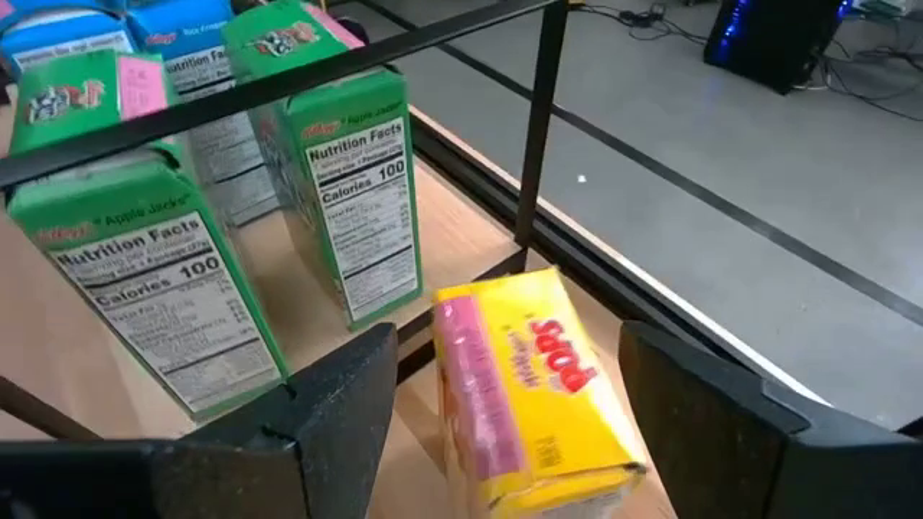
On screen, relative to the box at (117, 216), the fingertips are lower.
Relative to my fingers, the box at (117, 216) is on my left.
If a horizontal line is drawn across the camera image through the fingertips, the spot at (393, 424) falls below it.
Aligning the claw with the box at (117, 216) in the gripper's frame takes 10.2 centimetres to the left and 2.4 centimetres up.
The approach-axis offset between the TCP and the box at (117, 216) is 2.0 centimetres.
